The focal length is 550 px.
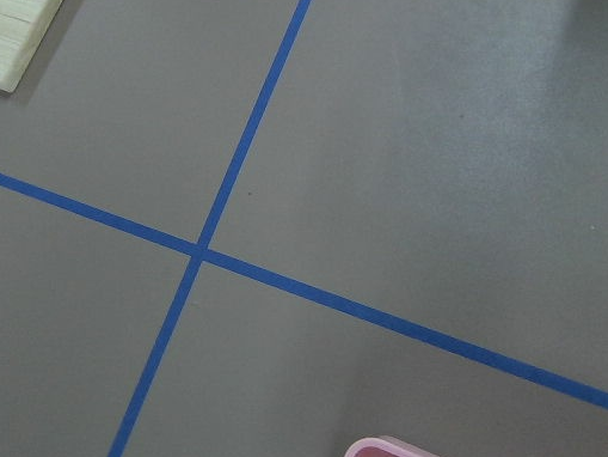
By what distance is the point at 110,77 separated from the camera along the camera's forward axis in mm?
486

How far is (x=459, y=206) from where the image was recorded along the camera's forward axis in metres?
0.412

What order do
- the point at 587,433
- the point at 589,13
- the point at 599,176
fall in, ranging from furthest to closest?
the point at 589,13 → the point at 599,176 → the point at 587,433

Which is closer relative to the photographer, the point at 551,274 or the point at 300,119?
the point at 551,274

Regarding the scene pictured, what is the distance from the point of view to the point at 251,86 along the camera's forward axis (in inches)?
18.17

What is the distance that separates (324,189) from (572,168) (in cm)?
18.3

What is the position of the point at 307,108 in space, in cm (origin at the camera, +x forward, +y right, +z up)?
(44.9, 0.3, 9.8)

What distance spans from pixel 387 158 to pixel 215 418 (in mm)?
234

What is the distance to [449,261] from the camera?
0.405 meters

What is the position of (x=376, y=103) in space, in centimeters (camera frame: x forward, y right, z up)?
(44.0, 5.8, 10.0)

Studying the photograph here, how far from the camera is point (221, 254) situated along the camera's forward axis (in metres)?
0.434

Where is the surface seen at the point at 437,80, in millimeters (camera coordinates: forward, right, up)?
(436, 106, 117)

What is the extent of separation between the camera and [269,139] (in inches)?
17.65

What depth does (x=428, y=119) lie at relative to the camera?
43.1 cm

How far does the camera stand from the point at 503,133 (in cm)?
41.9

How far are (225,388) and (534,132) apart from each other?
0.984 ft

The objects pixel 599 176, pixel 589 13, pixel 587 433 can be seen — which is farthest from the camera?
pixel 589 13

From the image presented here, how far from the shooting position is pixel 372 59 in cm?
44.9

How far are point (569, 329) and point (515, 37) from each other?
227mm

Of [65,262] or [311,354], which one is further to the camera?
[65,262]

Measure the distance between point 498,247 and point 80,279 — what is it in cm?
32.7

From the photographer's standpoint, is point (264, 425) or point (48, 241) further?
point (48, 241)

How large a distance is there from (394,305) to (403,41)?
0.215 m
